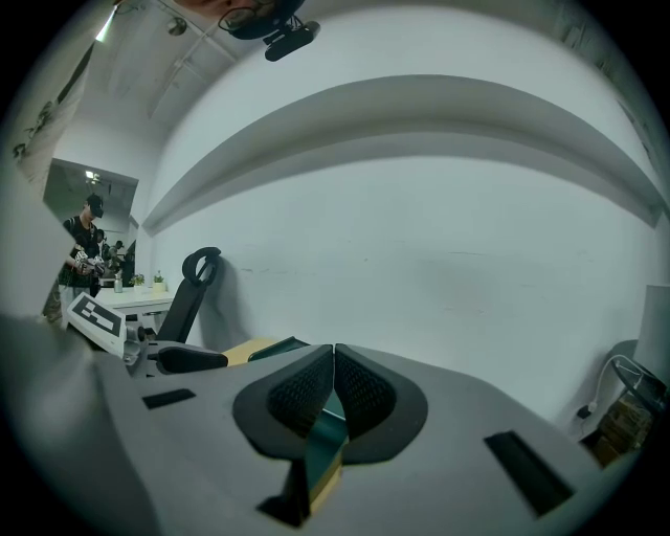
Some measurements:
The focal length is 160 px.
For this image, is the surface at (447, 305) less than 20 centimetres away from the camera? No
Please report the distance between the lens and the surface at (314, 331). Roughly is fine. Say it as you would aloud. Forty-six centimetres
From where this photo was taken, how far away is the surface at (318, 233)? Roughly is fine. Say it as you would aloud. Forty-seven centimetres
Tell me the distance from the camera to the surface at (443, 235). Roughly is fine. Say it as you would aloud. Thirty-five centimetres
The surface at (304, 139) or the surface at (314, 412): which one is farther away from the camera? The surface at (304, 139)
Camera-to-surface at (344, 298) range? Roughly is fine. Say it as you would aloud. Forty-three centimetres
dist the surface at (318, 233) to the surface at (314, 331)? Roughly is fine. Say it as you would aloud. Thirty centimetres
